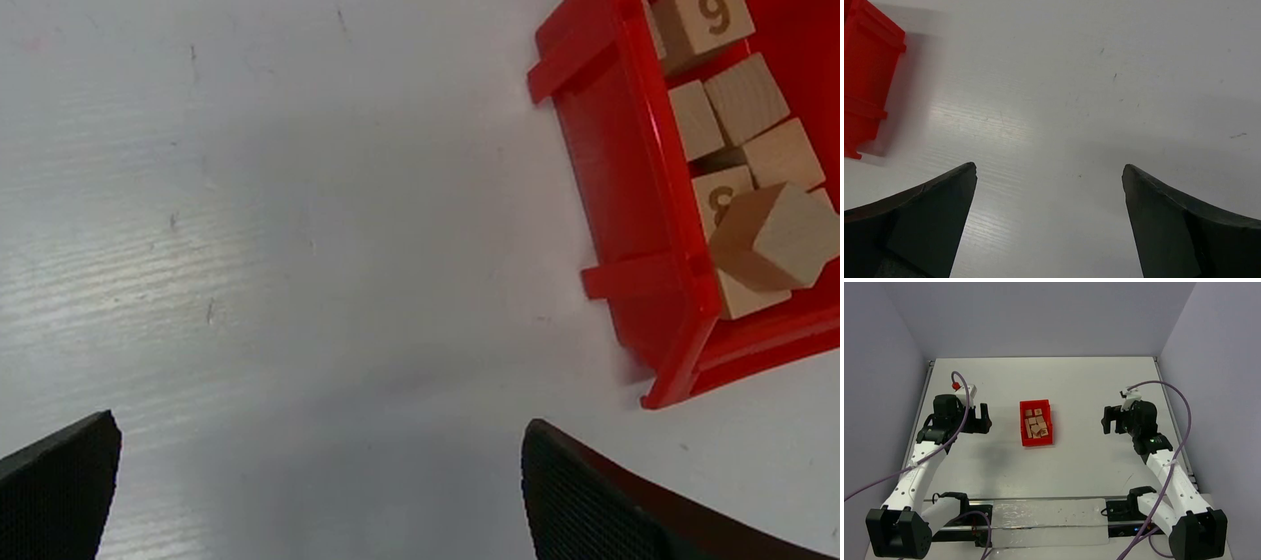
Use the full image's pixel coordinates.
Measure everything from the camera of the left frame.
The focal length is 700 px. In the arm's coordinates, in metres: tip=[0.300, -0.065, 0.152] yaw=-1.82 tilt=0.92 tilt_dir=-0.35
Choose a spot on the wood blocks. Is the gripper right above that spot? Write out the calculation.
Wood blocks: pixel (749, 108)
Spot straight below the gripper: (286, 397)
Gap right in the image ≈ 0.188 m
Gap up in the image ≈ 0.121 m
Image right, in the arm's axes = (cos(yaw), sin(yaw)) = (cos(-1.82), sin(-1.82)) = (-0.247, -0.969)
Image up, in the arm's axes = (-sin(yaw), cos(yaw)) = (0.969, -0.247)
Move = gap right · image right + gap up · image up = 0.188 · (-0.247, -0.969) + 0.121 · (0.969, -0.247) = (0.071, -0.212) m
Goal = tip + move = (0.300, -0.065) + (0.071, -0.212) = (0.371, -0.277) m
Distance to move = √(0.071² + (-0.212)²) = 0.224 m
Lined up (within 0.02 m)? 0.224 ≥ 0.02, so no
